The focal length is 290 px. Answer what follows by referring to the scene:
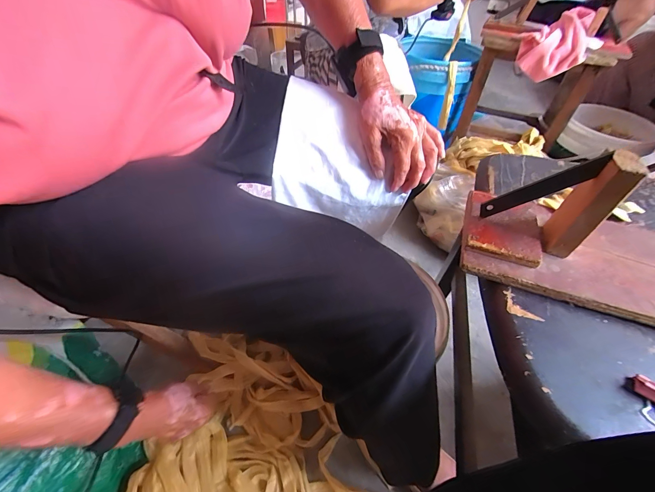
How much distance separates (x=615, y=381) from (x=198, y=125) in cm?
41.9

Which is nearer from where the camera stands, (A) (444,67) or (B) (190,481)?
(B) (190,481)

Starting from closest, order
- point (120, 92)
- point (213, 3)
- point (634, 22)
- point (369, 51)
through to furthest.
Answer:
point (120, 92), point (213, 3), point (369, 51), point (634, 22)

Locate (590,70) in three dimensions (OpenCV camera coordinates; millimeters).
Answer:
(724, -485, 798)

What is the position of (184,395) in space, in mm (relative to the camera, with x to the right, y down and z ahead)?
(-185, 193, 385)

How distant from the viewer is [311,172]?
0.41m

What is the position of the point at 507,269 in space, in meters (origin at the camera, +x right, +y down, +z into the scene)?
(0.165, 0.021, 0.268)

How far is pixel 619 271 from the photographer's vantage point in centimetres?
27.0

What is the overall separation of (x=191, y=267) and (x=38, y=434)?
0.20m

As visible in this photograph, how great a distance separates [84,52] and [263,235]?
6.34 inches

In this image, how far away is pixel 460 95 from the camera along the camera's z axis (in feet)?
3.24

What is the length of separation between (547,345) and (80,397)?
0.43 metres

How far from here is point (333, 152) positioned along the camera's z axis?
15.87 inches

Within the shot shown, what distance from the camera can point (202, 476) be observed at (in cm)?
48.7

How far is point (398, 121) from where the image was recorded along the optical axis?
37.6 centimetres

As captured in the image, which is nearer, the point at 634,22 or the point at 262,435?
the point at 262,435

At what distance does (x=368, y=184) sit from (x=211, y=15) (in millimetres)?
260

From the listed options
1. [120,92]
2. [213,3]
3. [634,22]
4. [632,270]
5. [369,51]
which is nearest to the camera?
[120,92]

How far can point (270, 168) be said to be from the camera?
15.43 inches

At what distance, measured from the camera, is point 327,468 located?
20.21 inches

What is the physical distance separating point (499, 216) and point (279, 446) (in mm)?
505

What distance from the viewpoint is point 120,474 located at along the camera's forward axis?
480 millimetres

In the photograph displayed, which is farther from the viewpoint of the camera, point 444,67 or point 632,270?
point 444,67
